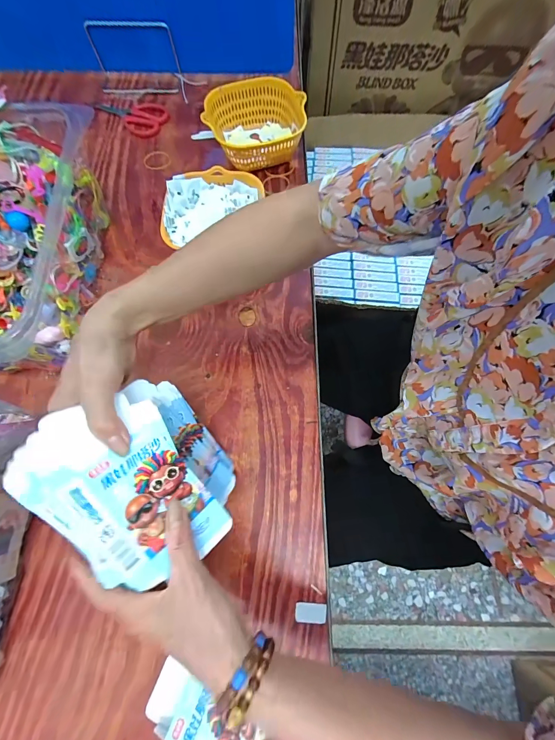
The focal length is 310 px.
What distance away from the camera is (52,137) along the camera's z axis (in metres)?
0.419

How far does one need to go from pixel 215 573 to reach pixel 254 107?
2.292 feet

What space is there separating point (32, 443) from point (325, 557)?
1.008 ft

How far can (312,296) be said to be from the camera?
45.3 cm

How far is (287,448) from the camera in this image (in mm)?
386

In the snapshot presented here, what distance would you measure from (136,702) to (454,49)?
1.143 m

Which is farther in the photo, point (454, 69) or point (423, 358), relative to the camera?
point (454, 69)

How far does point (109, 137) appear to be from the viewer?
1.868 ft

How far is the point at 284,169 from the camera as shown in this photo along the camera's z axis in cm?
53.2

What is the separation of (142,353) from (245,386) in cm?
14.8

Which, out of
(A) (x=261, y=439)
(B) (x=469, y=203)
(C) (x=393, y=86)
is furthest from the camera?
(C) (x=393, y=86)

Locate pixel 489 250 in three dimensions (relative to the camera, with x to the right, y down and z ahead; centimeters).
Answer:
(15.1, -8.5, 21.6)

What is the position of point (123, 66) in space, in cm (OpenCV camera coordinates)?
(-31.0, -61.5, 64.4)

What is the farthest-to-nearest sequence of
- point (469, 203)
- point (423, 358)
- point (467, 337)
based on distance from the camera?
1. point (423, 358)
2. point (467, 337)
3. point (469, 203)

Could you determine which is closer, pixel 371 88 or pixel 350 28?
pixel 350 28

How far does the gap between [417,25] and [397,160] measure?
678 millimetres

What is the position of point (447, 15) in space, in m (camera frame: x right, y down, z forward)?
(0.325, -0.677, 0.582)

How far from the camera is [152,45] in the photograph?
0.586 m

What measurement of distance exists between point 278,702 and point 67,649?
0.845ft

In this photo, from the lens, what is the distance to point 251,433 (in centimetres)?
39.6

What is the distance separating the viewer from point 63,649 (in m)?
0.335

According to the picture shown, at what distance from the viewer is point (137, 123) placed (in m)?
0.566
